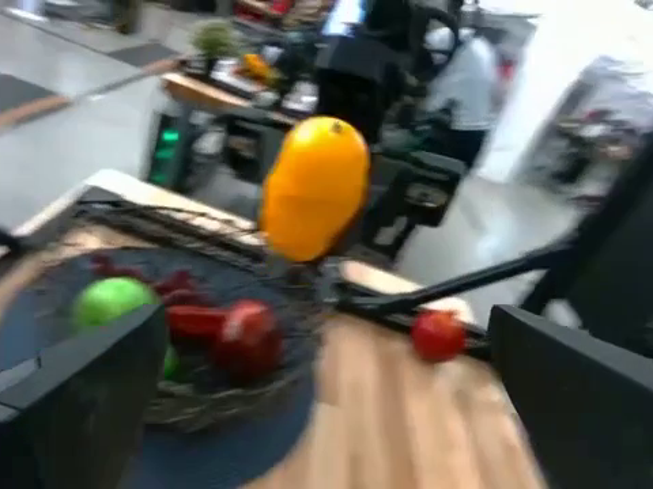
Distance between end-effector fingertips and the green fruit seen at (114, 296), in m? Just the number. 0.398
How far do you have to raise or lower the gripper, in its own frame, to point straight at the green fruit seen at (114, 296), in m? 0.146 down
